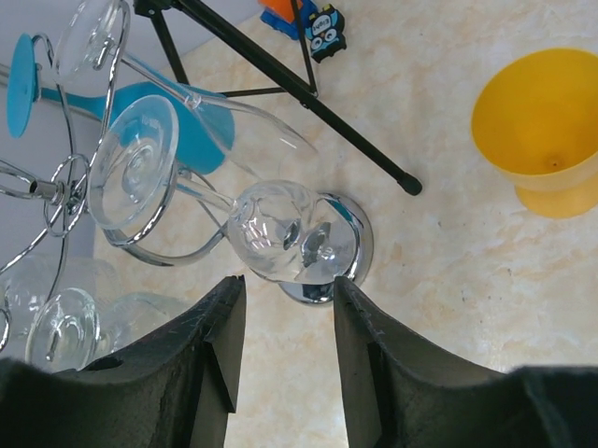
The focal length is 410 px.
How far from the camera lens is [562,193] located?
36.2 centimetres

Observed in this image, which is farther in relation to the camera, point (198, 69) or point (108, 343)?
point (198, 69)

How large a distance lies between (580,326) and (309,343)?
28.9 centimetres

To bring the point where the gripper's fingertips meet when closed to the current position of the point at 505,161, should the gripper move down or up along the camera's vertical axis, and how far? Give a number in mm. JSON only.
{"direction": "up", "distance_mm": 69}

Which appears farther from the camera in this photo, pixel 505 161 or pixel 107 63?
pixel 505 161

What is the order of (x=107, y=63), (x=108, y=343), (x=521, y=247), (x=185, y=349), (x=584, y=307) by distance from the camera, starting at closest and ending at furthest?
(x=185, y=349) < (x=108, y=343) < (x=107, y=63) < (x=584, y=307) < (x=521, y=247)

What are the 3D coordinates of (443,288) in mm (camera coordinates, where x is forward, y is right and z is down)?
(425, 152, 69)

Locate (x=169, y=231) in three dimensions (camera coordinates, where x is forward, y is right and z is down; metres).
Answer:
(0.714, -0.229, 0.014)

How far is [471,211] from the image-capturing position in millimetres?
422

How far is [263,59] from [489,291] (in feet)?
1.03

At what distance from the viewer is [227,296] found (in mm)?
118

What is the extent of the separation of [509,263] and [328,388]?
0.823 ft

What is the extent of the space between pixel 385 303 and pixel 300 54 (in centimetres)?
38.1

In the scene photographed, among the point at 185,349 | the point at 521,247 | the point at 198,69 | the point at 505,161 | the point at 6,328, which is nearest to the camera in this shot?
the point at 185,349

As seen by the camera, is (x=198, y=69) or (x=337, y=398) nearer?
(x=337, y=398)

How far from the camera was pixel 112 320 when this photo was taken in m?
0.22

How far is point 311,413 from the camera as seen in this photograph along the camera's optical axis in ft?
1.61

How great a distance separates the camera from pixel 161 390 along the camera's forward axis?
0.186 feet

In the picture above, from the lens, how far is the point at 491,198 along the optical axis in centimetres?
41.3

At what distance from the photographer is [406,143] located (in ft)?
1.57

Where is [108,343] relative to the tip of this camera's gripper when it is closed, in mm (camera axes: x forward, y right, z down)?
(61, -95, 42)

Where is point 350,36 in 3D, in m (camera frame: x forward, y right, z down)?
(0.552, 0.071, -0.256)

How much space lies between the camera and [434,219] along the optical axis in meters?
0.44

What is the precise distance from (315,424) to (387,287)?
191 mm

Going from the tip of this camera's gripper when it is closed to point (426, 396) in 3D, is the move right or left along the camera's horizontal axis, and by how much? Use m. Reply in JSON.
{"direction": "right", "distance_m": 0.019}

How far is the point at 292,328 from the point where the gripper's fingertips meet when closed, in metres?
0.40

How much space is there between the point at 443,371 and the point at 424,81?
471 mm
